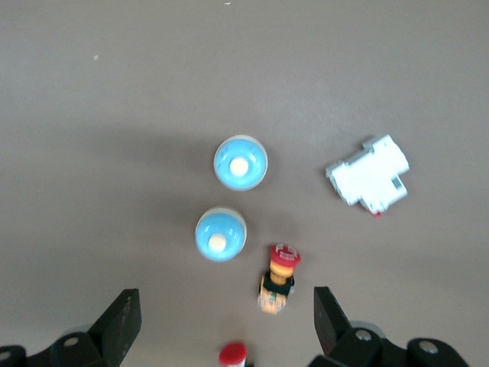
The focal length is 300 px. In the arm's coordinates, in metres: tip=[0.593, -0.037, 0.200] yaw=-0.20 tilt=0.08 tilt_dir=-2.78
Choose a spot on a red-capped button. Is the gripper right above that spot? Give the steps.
Red-capped button: at (284, 255)
Where the gripper would land: (246, 206)
Gap right in the image ~ 0.046 m
Gap up in the image ~ -0.055 m
Image right, in the arm's axes = (cos(yaw), sin(yaw)) = (cos(-0.20), sin(-0.20)) = (0.980, -0.199)
Image up, in the arm's axes = (-sin(yaw), cos(yaw)) = (0.199, 0.980)
Move = gap right * image right + gap up * image up = 0.046 * (0.980, -0.199) + (-0.055) * (0.199, 0.980) = (0.034, -0.063) m
New position = tip + move = (0.593, -0.037) + (0.034, -0.063) = (0.627, -0.100) m
Distance to move = sqrt(0.034**2 + (-0.063)**2) = 0.072 m
Lined up (within 0.02 m)? 0.072 >= 0.02, so no
